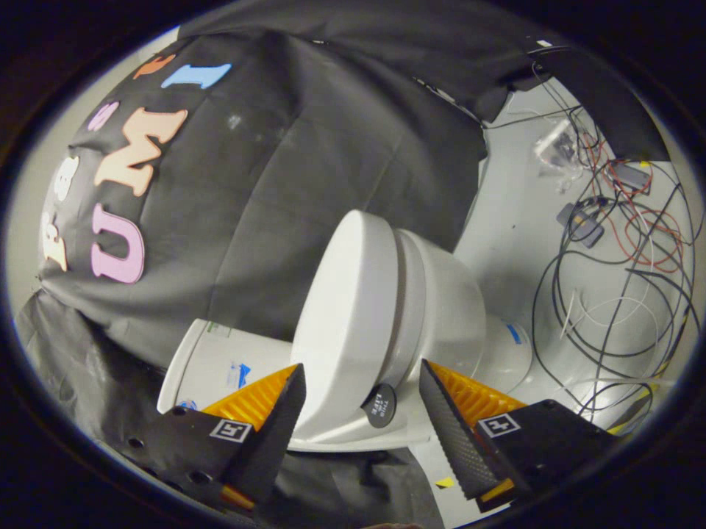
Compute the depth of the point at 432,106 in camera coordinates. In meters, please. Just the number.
0.660
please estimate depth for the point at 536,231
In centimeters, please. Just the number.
46.1
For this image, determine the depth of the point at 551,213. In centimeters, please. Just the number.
42.1
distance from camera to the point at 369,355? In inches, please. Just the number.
6.4
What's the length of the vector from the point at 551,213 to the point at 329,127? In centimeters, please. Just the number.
69.8
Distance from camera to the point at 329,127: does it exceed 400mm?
yes
